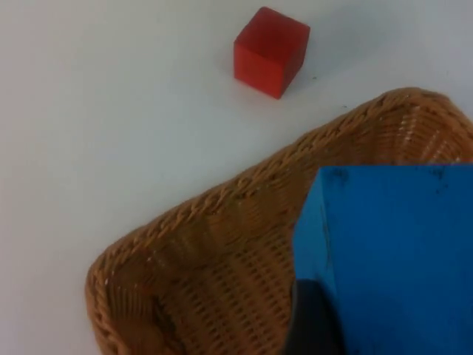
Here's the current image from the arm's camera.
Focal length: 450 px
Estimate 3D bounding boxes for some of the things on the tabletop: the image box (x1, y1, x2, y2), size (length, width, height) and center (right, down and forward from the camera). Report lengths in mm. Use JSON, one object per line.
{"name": "red cube", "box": [234, 7, 310, 98], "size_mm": [51, 51, 50], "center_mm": [31, -106, 407]}

